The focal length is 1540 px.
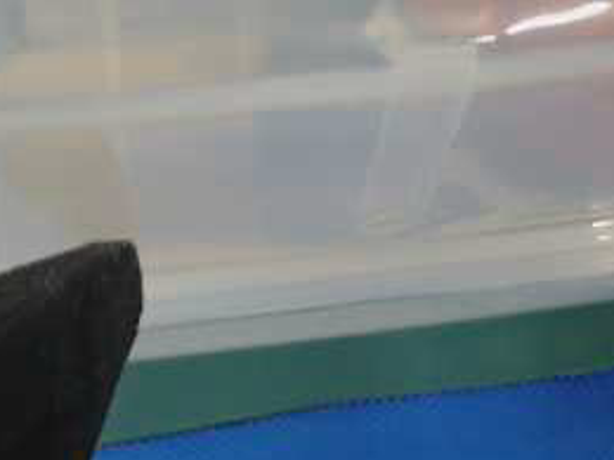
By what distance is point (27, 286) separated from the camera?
0.433 feet

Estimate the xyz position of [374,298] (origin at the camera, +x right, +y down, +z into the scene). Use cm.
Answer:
(1.0, 1.0, 22.2)

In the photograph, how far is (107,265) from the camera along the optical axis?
147mm

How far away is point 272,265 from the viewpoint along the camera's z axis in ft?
0.710

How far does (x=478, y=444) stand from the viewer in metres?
0.269

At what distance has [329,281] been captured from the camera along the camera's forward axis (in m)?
0.216

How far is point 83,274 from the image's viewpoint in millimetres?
139

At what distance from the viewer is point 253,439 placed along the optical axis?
26.8 cm

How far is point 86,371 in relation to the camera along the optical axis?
142 mm

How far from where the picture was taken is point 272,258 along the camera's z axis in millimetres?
216
